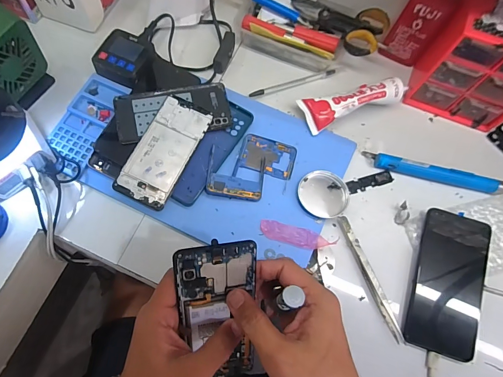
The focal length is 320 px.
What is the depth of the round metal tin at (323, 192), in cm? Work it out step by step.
Edge pixels: (297, 195), (349, 195)
Actual span across the view ≈ 6.8 cm
Span in the image = 349 - 297 = 52 px
Depth = focal length * actual span / span in the image = 320 * 6.8 / 52 = 41.8 cm
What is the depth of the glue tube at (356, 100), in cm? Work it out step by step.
Edge pixels: (305, 119), (401, 80)
Actual span across the view ≈ 14.4 cm
Span in the image = sqrt((401 - 305)^2 + (119 - 80)^2) = 104 px
Depth = focal length * actual span / span in the image = 320 * 14.4 / 104 = 44.3 cm
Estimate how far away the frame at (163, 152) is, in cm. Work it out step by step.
Edge pixels: (189, 107), (135, 200)
Actual span across the view ≈ 14.0 cm
Span in the image = sqrt((189 - 135)^2 + (200 - 107)^2) = 108 px
Depth = focal length * actual span / span in the image = 320 * 14.0 / 108 = 41.5 cm
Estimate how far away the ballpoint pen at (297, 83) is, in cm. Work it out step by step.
Edge pixels: (249, 96), (336, 71)
Actual span across the view ≈ 13.4 cm
Span in the image = sqrt((336 - 249)^2 + (96 - 71)^2) = 91 px
Depth = focal length * actual span / span in the image = 320 * 13.4 / 91 = 47.1 cm
